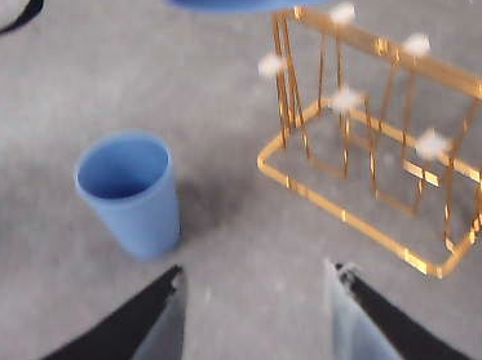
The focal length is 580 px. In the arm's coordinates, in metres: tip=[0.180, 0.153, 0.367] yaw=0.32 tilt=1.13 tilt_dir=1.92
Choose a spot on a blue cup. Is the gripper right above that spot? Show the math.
Blue cup: pixel (124, 178)
Where the gripper would land: below the picture
Gap right in the picture ≈ -0.148 m
Gap up in the picture ≈ 0.300 m
Picture right, in the arm's axes = (cos(yaw), sin(yaw)) = (cos(0.32), sin(0.32)) = (0.949, 0.315)
Picture up, in the arm's axes = (-sin(yaw), cos(yaw)) = (-0.315, 0.949)
Move = gap right × picture right + gap up × picture up = -0.148 × (0.949, 0.315) + 0.300 × (-0.315, 0.949) = (-0.235, 0.238) m
New position = tip + move = (0.180, 0.153) + (-0.235, 0.238) = (-0.055, 0.391) m
Length of the move = √((-0.235)² + 0.238²) = 0.334 m
Lined up (within 0.02 m)? 0.334 ≥ 0.02, so no
